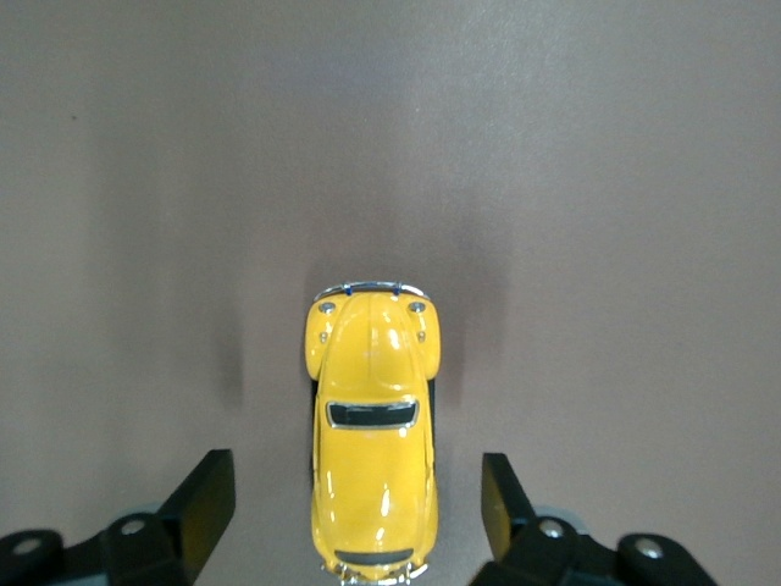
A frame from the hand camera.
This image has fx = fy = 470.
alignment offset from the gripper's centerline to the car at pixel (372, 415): Right by 0.4 cm, then up by 2.3 cm.
